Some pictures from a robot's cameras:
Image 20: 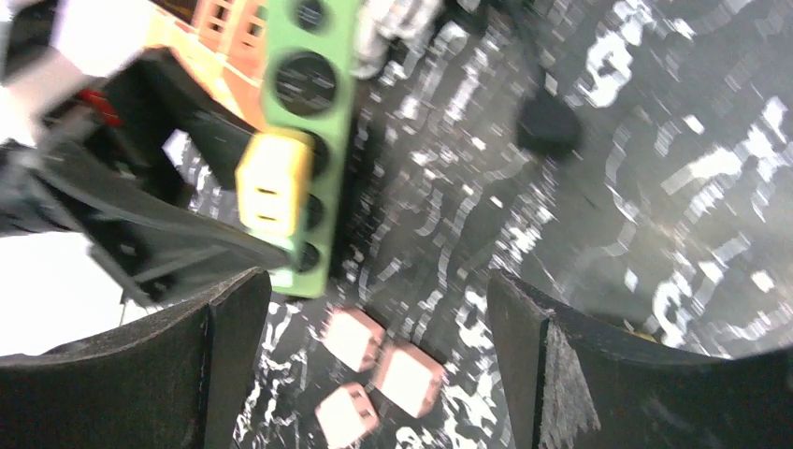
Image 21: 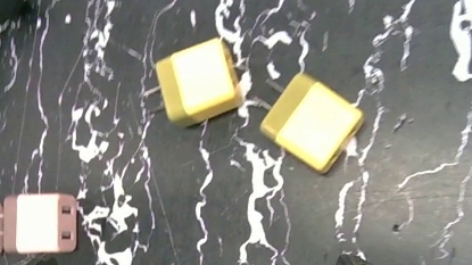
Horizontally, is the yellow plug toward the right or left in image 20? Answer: left
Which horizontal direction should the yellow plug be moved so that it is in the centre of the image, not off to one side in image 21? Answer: left
